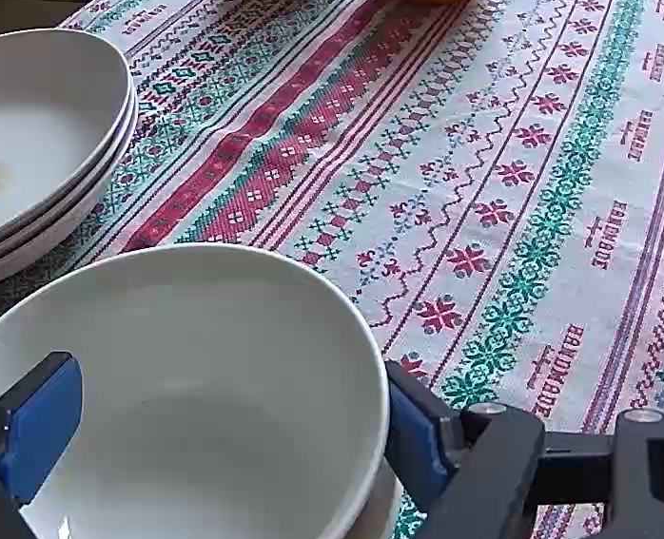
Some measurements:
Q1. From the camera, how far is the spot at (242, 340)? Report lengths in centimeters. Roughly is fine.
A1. roughly 17cm

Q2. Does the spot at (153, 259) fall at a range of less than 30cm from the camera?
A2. yes

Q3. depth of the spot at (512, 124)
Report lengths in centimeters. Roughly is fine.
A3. roughly 33cm

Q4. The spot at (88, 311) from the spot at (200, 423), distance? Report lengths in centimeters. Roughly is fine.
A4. roughly 4cm

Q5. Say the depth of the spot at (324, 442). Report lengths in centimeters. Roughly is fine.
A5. roughly 15cm

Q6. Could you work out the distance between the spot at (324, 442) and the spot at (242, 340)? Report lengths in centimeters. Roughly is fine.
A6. roughly 3cm

